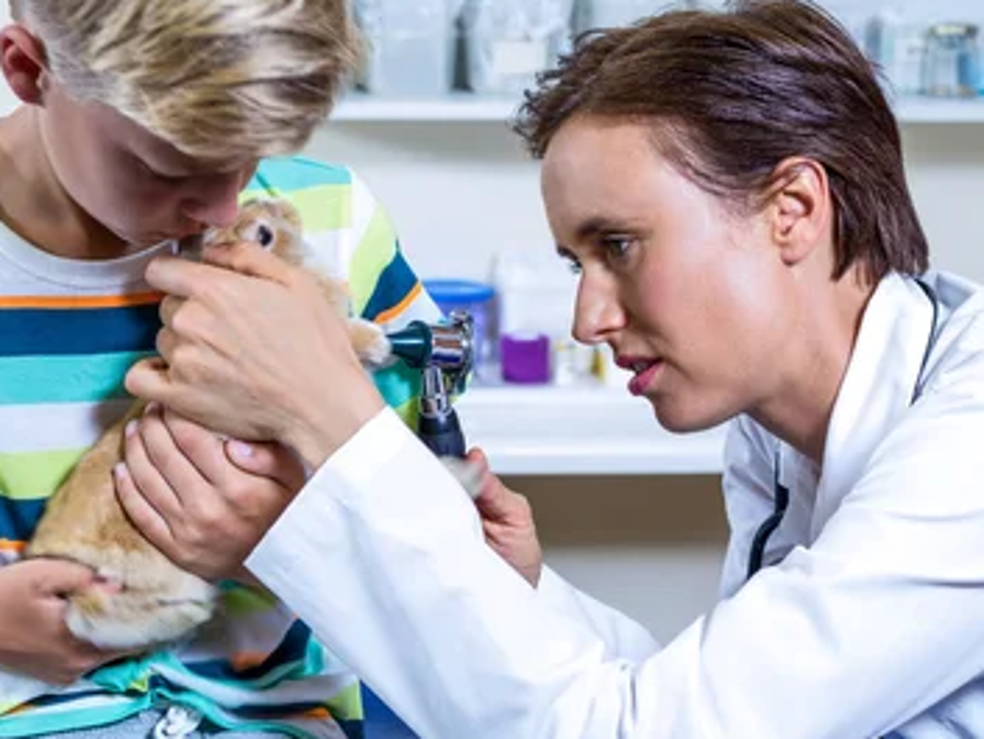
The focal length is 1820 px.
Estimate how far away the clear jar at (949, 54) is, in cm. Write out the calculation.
Edge pixels: (949, 22), (949, 97)
True size ~ 11.6 cm
Size in the image = 97 - 22 = 75 px
Depth = focal length * true size / size in the image = 1820 * 11.6 / 75 = 281.5 cm
